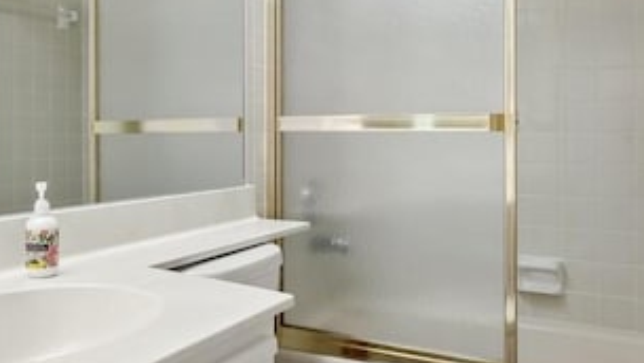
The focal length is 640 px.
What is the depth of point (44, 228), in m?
1.211
